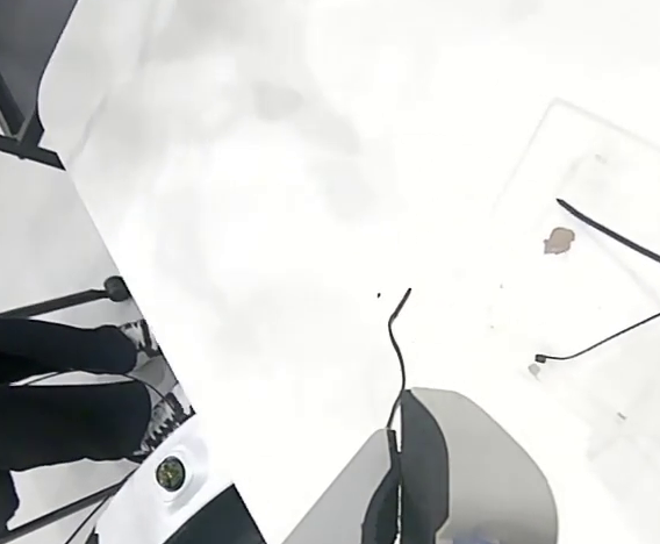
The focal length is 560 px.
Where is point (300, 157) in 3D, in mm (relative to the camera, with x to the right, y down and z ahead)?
(-17, -62, 346)

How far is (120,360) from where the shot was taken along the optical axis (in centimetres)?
108.8

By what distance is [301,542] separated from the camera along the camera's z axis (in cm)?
8.8

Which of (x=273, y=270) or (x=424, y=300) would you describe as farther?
(x=273, y=270)

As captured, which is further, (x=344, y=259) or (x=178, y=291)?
(x=178, y=291)

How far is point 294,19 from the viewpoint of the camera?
0.361 metres

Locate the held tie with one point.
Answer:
[396, 342]

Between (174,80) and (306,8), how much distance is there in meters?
0.115

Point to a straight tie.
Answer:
(648, 249)

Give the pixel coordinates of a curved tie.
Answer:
(622,331)

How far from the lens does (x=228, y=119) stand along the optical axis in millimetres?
387

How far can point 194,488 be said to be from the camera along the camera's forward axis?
0.670 meters

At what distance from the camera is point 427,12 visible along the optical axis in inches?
12.00

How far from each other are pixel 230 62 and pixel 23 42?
2.949 ft

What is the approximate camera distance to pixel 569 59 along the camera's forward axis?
254mm

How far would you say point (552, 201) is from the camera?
9.80 inches

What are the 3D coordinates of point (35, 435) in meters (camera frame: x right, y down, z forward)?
(-0.467, 0.262, 0.914)

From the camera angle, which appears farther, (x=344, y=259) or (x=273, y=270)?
(x=273, y=270)

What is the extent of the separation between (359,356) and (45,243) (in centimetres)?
146.7

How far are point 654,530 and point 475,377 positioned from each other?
10.5cm
